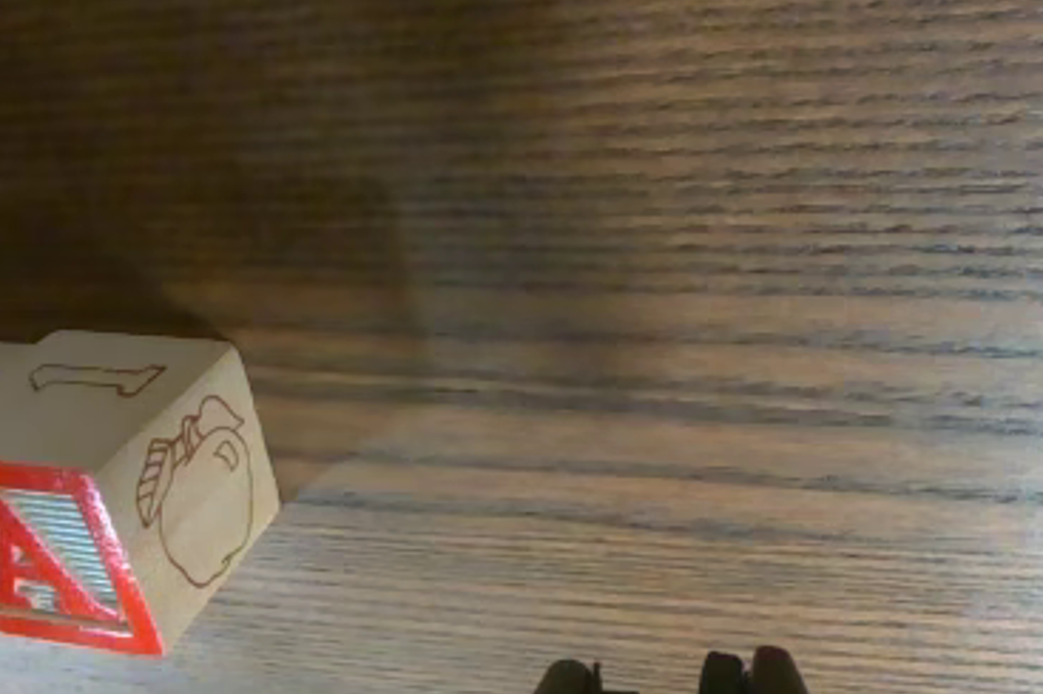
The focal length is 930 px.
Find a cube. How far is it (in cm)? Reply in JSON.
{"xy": [89, 479], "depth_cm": 10.3}
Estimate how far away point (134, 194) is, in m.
0.12
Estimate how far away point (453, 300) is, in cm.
11.6
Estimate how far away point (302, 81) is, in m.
0.10
